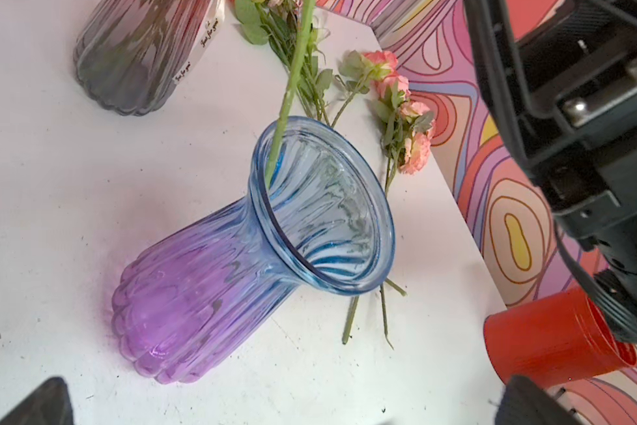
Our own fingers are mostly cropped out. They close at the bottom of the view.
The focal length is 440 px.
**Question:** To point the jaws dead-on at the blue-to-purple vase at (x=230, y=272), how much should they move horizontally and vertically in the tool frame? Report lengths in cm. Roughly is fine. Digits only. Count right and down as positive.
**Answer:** (-3, 9)

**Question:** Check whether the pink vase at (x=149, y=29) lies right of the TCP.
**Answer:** No.

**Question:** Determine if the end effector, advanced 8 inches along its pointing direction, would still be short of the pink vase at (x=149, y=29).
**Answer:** Yes.

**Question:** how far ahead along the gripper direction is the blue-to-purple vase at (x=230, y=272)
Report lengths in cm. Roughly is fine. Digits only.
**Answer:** 15

